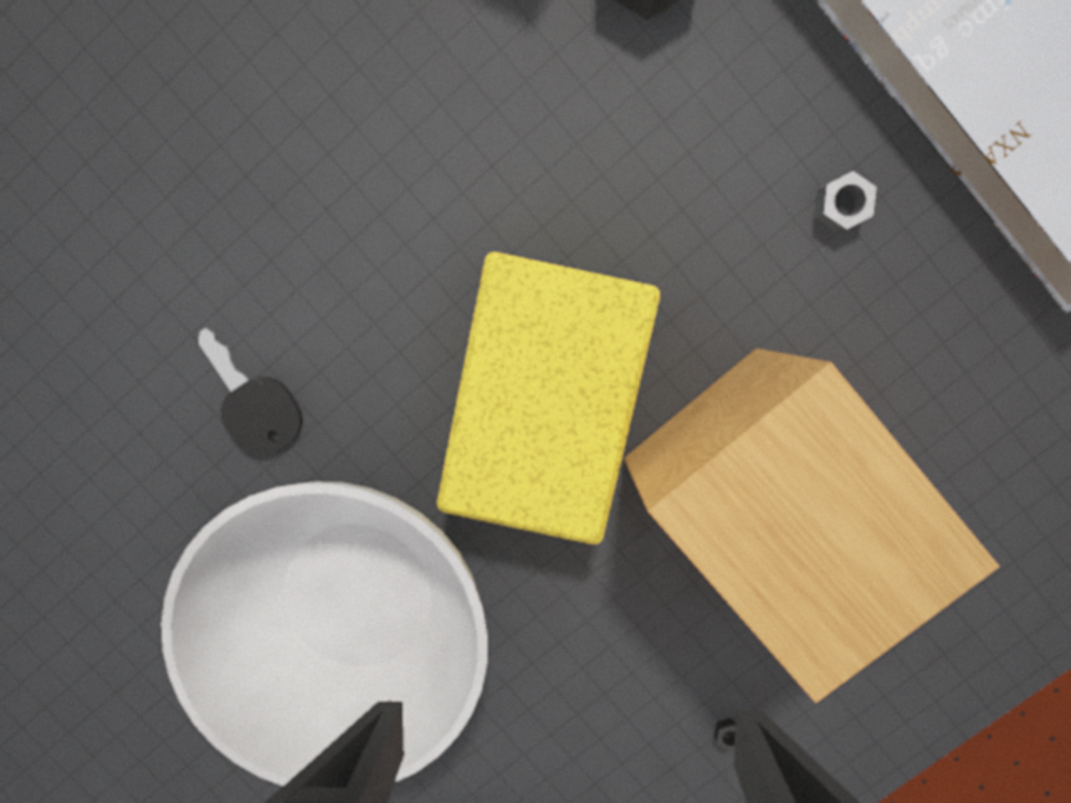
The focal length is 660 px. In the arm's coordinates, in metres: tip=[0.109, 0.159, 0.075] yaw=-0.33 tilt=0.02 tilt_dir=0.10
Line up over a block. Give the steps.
Block: at (805, 516)
Spot straight below the gripper: (562, 512)
Gap right in the picture ≈ 0.065 m
Gap up in the picture ≈ 0.011 m
Picture right, in the arm's axes = (cos(yaw), sin(yaw)) = (cos(-0.33), sin(-0.33)) = (0.946, -0.324)
Picture up, in the arm's axes = (-sin(yaw), cos(yaw)) = (0.324, 0.946)
Move = gap right × picture right + gap up × picture up = 0.065 × (0.946, -0.324) + 0.011 × (0.324, 0.946) = (0.065, -0.011) m
New position = tip + move = (0.109, 0.159) + (0.065, -0.011) = (0.174, 0.148) m
Length of the move = √(0.065² + (-0.011)²) = 0.066 m
Lined up before moving (within 0.02 m)? 0.066 ≥ 0.02, so no
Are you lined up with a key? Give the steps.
Key: at (253, 404)
Spot straight below the gripper: (562, 512)
Gap right in the picture ≈ -0.113 m
Gap up in the picture ≈ 0.032 m
Picture right, in the arm's axes = (cos(yaw), sin(yaw)) = (cos(-0.33), sin(-0.33)) = (0.946, -0.324)
Picture up, in the arm's axes = (-sin(yaw), cos(yaw)) = (0.324, 0.946)
Move = gap right × picture right + gap up × picture up = -0.113 × (0.946, -0.324) + 0.032 × (0.324, 0.946) = (-0.097, 0.067) m
New position = tip + move = (0.109, 0.159) + (-0.097, 0.067) = (0.012, 0.226) m
Length of the move = √((-0.097)² + 0.067²) = 0.118 m
Lined up (within 0.02 m)? 0.118 ≥ 0.02, so no
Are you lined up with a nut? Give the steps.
Nut: at (722, 731)
Spot straight below the gripper: (562, 512)
Gap right in the picture ≈ 0.061 m
Gap up in the picture ≈ -0.093 m
Picture right, in the arm's axes = (cos(yaw), sin(yaw)) = (cos(-0.33), sin(-0.33)) = (0.946, -0.324)
Picture up, in the arm's axes = (-sin(yaw), cos(yaw)) = (0.324, 0.946)
Move = gap right × picture right + gap up × picture up = 0.061 × (0.946, -0.324) + (-0.093) × (0.324, 0.946) = (0.028, -0.108) m
New position = tip + move = (0.109, 0.159) + (0.028, -0.108) = (0.137, 0.051) m
Length of the move = √(0.028² + (-0.108)²) = 0.112 m
Lined up (within 0.02 m)? 0.112 ≥ 0.02, so no
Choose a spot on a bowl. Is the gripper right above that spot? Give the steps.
Bowl: at (322, 626)
Spot straight below the gripper: (562, 512)
Gap right in the picture ≈ -0.091 m
Gap up in the picture ≈ -0.053 m
Picture right, in the arm's axes = (cos(yaw), sin(yaw)) = (cos(-0.33), sin(-0.33)) = (0.946, -0.324)
Picture up, in the arm's axes = (-sin(yaw), cos(yaw)) = (0.324, 0.946)
Move = gap right × picture right + gap up × picture up = -0.091 × (0.946, -0.324) + (-0.053) × (0.324, 0.946) = (-0.103, -0.021) m
New position = tip + move = (0.109, 0.159) + (-0.103, -0.021) = (0.006, 0.138) m
Length of the move = √((-0.103)² + (-0.021)²) = 0.105 m
Lined up (within 0.02 m)? 0.105 ≥ 0.02, so no
